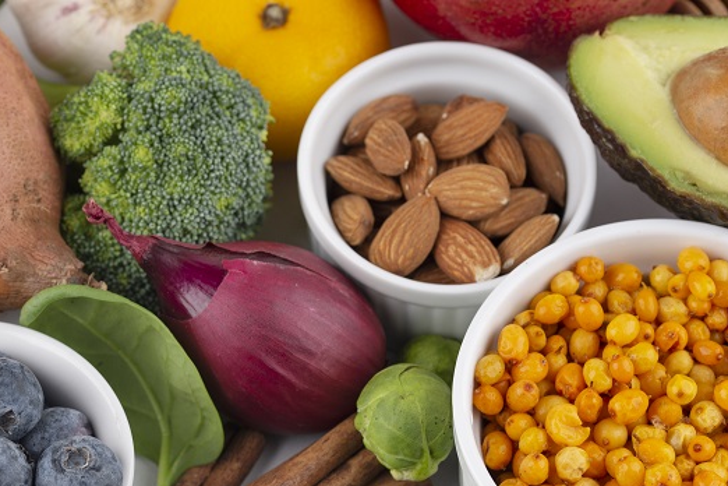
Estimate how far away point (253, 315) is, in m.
0.899
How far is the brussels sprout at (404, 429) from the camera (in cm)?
89.4
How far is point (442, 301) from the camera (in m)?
0.902
